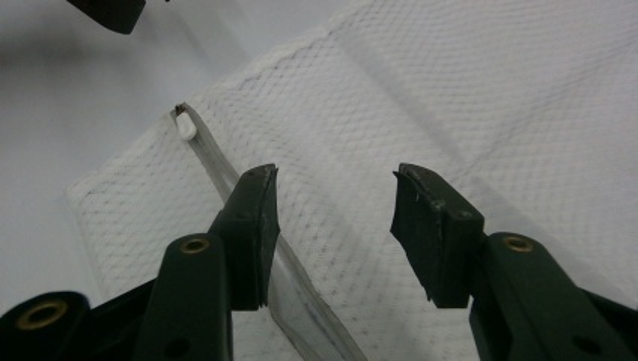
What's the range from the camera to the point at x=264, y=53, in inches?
Approx. 9.0 in.

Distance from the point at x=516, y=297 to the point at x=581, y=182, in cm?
Approx. 14.3 cm.

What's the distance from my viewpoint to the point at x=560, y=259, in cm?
Approx. 14.6 cm.

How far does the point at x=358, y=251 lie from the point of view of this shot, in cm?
Approx. 15.7 cm.

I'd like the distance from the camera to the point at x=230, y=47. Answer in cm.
Approx. 23.5 cm.

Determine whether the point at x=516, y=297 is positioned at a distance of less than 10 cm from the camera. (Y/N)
Y.

